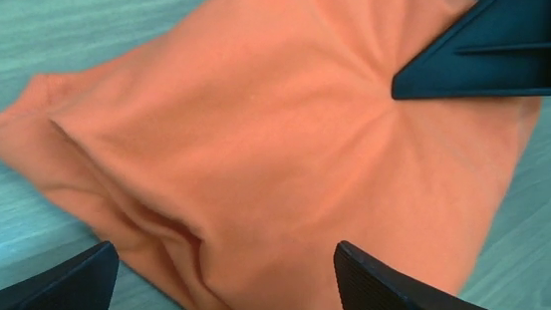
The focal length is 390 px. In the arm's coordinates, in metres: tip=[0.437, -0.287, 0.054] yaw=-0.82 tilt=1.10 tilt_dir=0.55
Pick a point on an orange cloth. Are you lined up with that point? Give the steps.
Orange cloth: at (244, 144)
Where the gripper would land if it went straight down: (213, 252)
Offset right in the image: about 0.011 m
Offset up in the image: about 0.046 m
Image right, in the arm's axes = (cos(yaw), sin(yaw)) = (cos(-0.82), sin(-0.82)) = (0.682, -0.731)
Image up, in the arm's axes = (-sin(yaw), cos(yaw)) = (0.731, 0.682)
Move = offset right * image right + offset up * image up = 0.011 * (0.682, -0.731) + 0.046 * (0.731, 0.682) = (0.041, 0.023) m
Goal = tip + move = (0.437, -0.287) + (0.041, 0.023) = (0.478, -0.264) m
Length of the move = sqrt(0.041^2 + 0.023^2) = 0.047 m
Lined up (within 0.02 m)? 0.047 >= 0.02, so no
